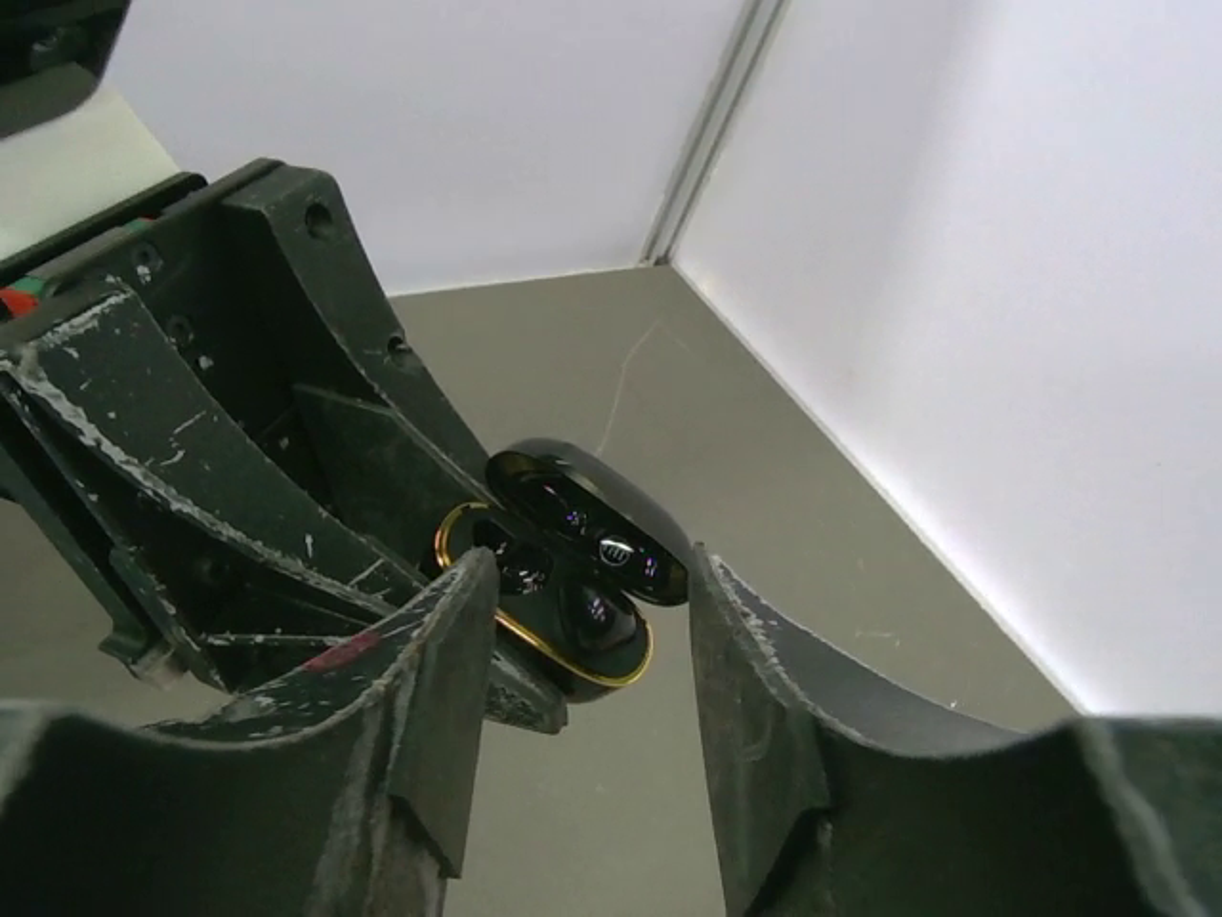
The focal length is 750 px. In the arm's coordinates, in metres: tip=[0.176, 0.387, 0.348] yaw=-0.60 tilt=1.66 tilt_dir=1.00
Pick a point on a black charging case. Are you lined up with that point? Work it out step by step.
Black charging case: pixel (592, 539)
Where the gripper would land if lowered straight down: (569, 607)
Offset right in the picture ≈ 0.003 m
Offset up in the picture ≈ 0.014 m
Picture right, in the arm's axes = (cos(yaw), sin(yaw)) = (cos(-0.60), sin(-0.60)) = (0.825, -0.565)
Picture up, in the arm's axes = (-sin(yaw), cos(yaw)) = (0.565, 0.825)
Move = offset right * picture right + offset up * picture up = 0.003 * (0.825, -0.565) + 0.014 * (0.565, 0.825) = (0.010, 0.010) m
Goal = tip + move = (0.176, 0.387) + (0.010, 0.010) = (0.186, 0.397) m
Length of the move = sqrt(0.010^2 + 0.010^2) = 0.014 m
Lined up (within 0.02 m)? 0.014 < 0.02, so yes
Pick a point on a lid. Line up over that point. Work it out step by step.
Lid: pixel (545, 478)
Where the gripper would land if lowered straight down: (569, 607)
Offset right in the picture ≈ -0.011 m
Offset up in the picture ≈ 0.021 m
Picture right, in the arm's axes = (cos(yaw), sin(yaw)) = (cos(-0.60), sin(-0.60)) = (0.825, -0.565)
Picture up, in the arm's axes = (-sin(yaw), cos(yaw)) = (0.565, 0.825)
Move = offset right * picture right + offset up * picture up = -0.011 * (0.825, -0.565) + 0.021 * (0.565, 0.825) = (0.003, 0.024) m
Goal = tip + move = (0.176, 0.387) + (0.003, 0.024) = (0.179, 0.411) m
Length of the move = sqrt(0.003^2 + 0.024^2) = 0.024 m
Lined up to begin with (within 0.02 m)? 0.024 >= 0.02, so no
